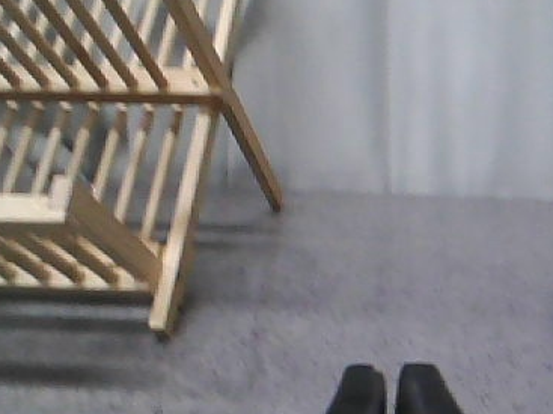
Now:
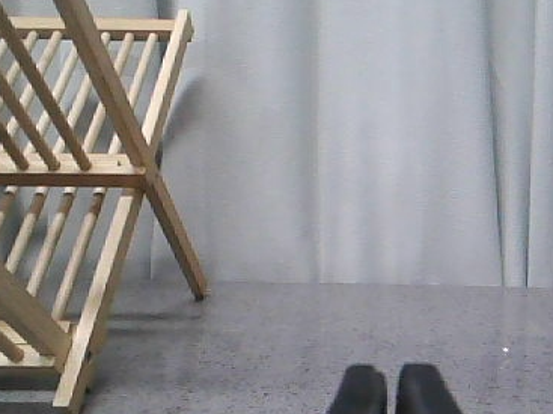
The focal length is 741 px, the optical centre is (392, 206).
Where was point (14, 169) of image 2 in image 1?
[94, 86]
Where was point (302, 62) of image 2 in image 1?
out of view
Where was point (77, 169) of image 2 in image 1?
[155, 87]
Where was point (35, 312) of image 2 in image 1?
[127, 241]
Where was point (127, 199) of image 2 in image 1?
[204, 118]
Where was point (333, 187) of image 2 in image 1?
[404, 95]
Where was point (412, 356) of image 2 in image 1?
[482, 280]
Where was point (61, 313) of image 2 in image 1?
[150, 232]
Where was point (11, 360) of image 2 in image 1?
[107, 283]
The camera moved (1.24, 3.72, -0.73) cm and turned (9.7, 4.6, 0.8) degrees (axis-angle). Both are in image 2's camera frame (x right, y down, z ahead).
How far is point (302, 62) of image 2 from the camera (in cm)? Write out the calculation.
In image 1: out of view, so can't triangulate
Depth by eye ≈ 77.9 cm
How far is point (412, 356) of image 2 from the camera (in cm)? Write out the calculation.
In image 1: (482, 280)
Lens distortion: small
With the camera's turn undone = (482, 280) rotated by (-9.7, -4.6, -0.8) degrees = (426, 408)
Parallax in y = 408 - 356 = 52 px
Pixels from centre = 408 - 206 = 202 px
Depth = (focal length * move down - pixels from centre * move ahead) / parallax = (741 * 3.72 - 202 * (-0.73)) / 52 = (2756.52 - (-147.46)) / 52 = 2903.98 / 52 = 55.8 cm
